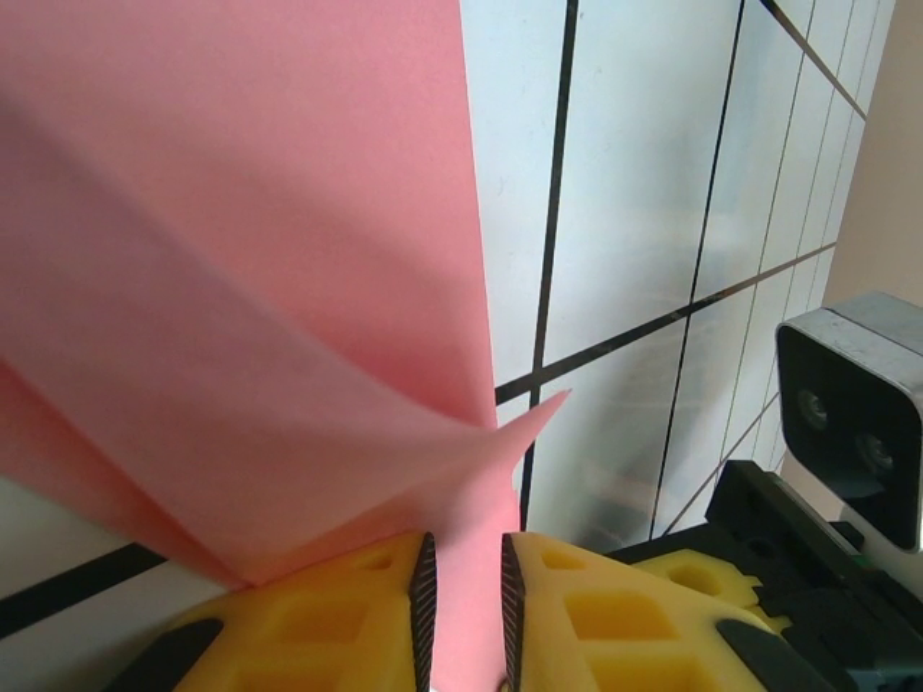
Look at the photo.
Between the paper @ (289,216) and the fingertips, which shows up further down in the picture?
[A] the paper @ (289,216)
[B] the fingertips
B
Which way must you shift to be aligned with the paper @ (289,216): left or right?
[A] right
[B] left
B
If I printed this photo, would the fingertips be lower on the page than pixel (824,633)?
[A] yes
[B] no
B
